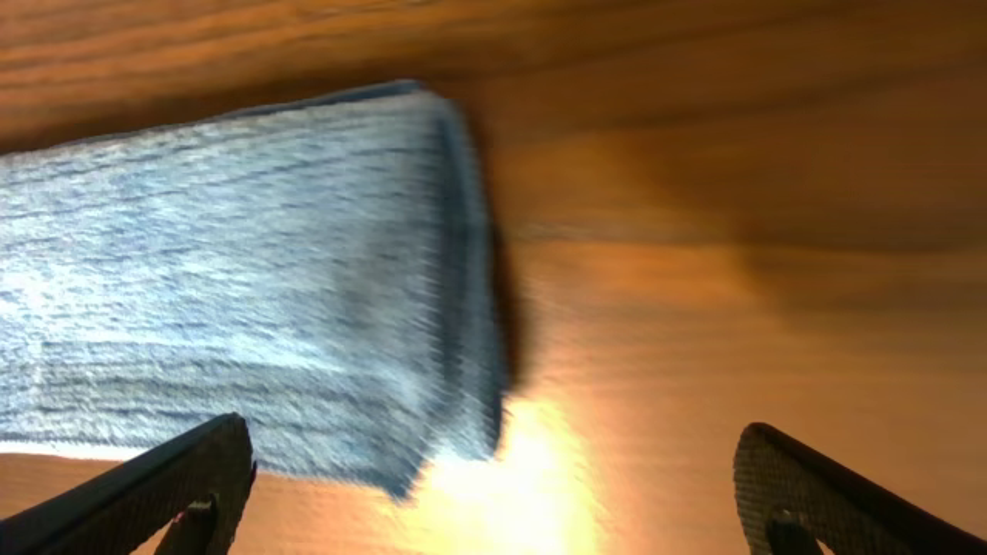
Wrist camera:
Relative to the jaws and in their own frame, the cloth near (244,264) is 0.060 m to the left, 0.022 m up and 0.041 m forward.
